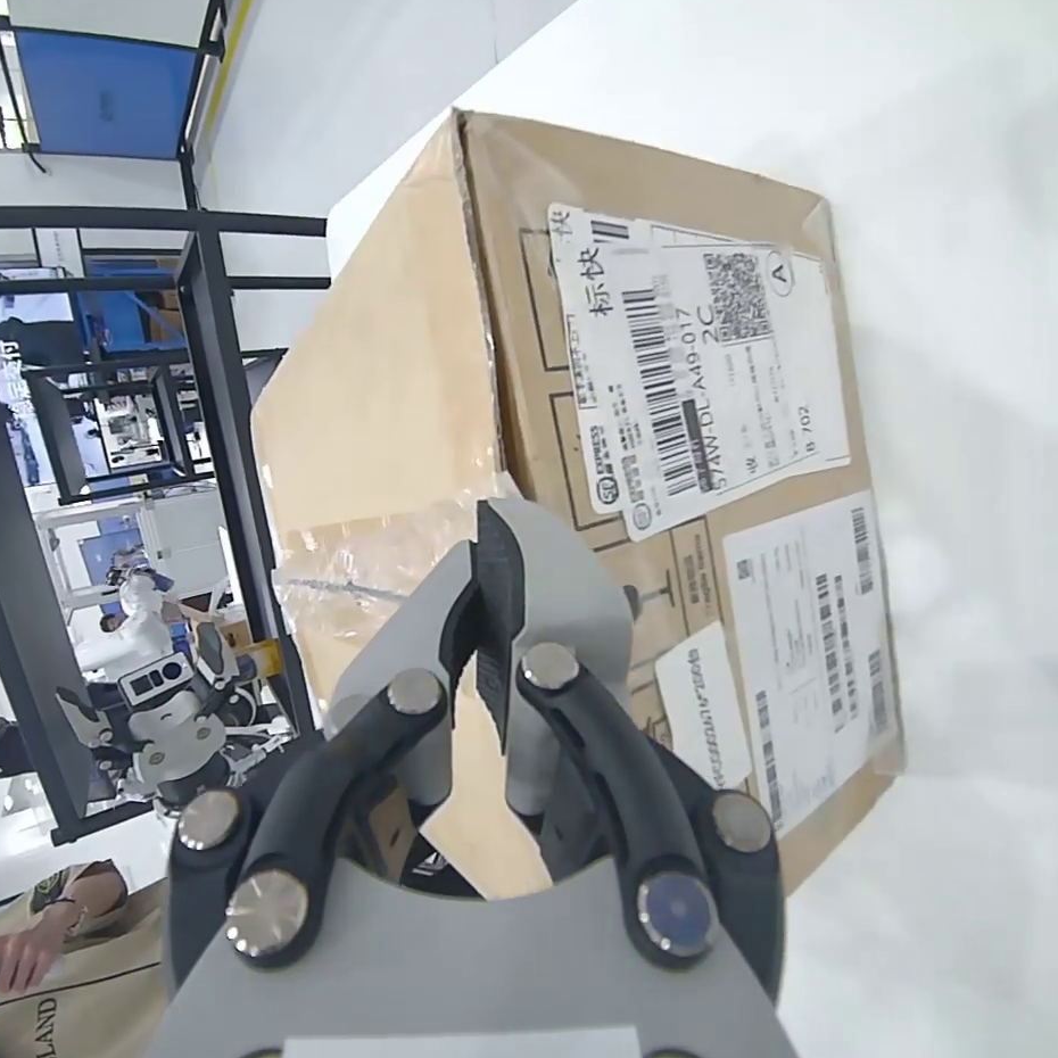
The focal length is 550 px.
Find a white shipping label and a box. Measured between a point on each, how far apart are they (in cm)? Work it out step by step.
White shipping label: at (704, 352), depth: about 16.4 cm
Box: at (623, 327), depth: about 14.7 cm
Offset across the image: about 2.8 cm
Depth offset = 16.4 - 14.7 = 1.7 cm
Distance = sqrt(offset across the image^2 + depth offset^2) = sqrt(2.8^2 + 1.7^2) = 3.3 cm
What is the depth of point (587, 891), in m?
0.061
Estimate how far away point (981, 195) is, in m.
0.160
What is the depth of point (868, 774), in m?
0.212
